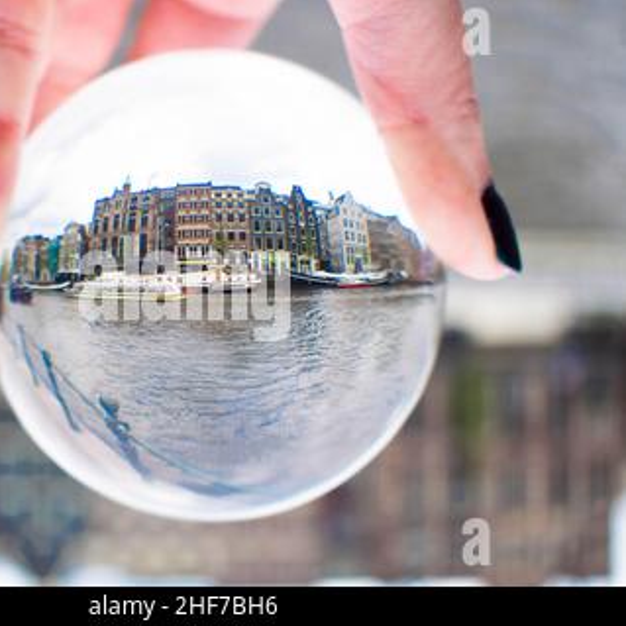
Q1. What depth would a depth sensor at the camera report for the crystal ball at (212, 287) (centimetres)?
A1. 24.2 cm or so.

